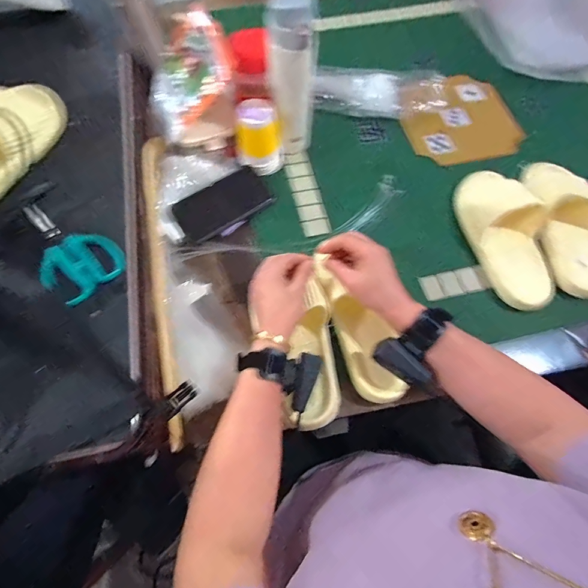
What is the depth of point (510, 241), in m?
0.525
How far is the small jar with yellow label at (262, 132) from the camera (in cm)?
58.4
